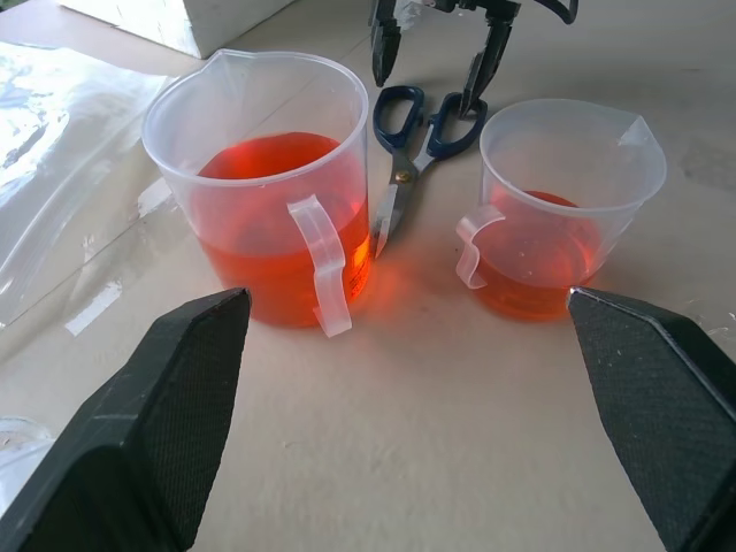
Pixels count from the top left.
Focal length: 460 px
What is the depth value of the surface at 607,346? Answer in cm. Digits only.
8.2
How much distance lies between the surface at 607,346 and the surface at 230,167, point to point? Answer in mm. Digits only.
185
